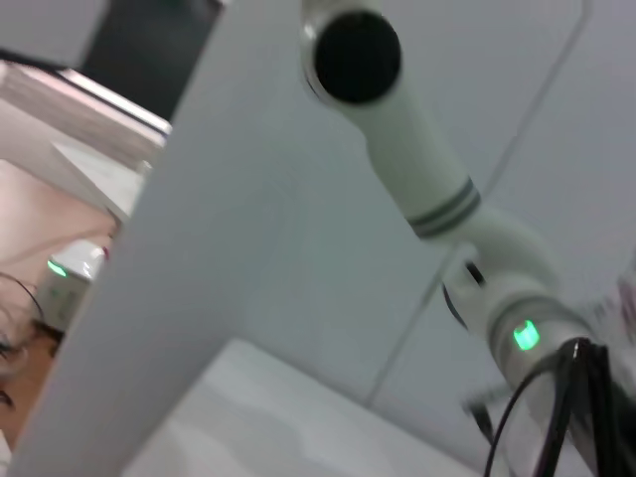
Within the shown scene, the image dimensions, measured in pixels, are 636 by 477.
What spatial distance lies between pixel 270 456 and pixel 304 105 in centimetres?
39.2

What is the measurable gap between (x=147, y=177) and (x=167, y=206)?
0.042m

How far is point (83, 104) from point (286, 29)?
321.9 cm

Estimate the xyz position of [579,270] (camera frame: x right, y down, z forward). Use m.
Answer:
(0.309, 0.037, 0.734)

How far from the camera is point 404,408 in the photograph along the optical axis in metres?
0.771

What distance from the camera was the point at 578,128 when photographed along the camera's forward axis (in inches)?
27.78

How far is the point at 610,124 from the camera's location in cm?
70.4

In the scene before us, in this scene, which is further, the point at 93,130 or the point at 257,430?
the point at 93,130

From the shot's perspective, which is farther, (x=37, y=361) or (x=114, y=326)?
(x=37, y=361)

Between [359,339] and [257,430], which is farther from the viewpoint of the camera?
[359,339]

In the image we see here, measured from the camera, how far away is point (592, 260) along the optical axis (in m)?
0.731

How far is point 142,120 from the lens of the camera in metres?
3.802

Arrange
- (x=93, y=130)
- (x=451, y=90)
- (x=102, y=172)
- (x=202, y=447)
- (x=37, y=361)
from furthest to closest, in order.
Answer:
1. (x=93, y=130)
2. (x=37, y=361)
3. (x=102, y=172)
4. (x=451, y=90)
5. (x=202, y=447)

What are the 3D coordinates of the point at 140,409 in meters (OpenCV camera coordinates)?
(-0.239, 0.220, 0.787)

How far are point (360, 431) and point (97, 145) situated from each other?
3279 mm

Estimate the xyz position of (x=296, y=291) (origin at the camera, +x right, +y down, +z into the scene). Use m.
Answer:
(-0.035, 0.064, 0.750)

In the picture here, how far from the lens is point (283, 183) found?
72.7 cm

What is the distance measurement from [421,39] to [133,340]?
1.669ft

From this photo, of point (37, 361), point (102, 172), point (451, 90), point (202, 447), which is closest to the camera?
point (202, 447)

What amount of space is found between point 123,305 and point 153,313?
39mm

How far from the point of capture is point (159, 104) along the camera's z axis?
3871 millimetres

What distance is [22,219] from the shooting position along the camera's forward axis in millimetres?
2341

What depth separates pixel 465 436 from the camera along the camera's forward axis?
0.774 m
